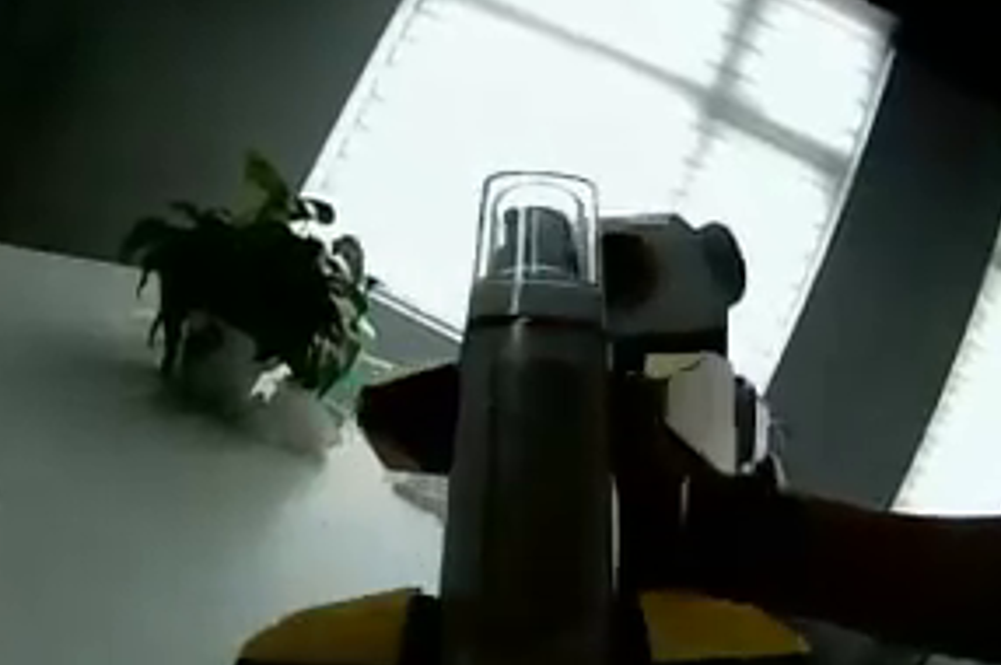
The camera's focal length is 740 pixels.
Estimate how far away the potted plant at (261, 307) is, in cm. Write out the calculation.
Actual span ≈ 32.1 cm
Opposite edges: (202, 208), (313, 395)
Span in pixels = √((313 - 202)² + (395 - 208)²) = 217 px
Distance from the camera = focal length · actual span / span in pixels = 740 · 32.1 / 217 = 109.5 cm
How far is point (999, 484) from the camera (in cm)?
222.1
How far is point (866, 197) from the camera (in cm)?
237.5
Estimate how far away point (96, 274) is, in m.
1.395
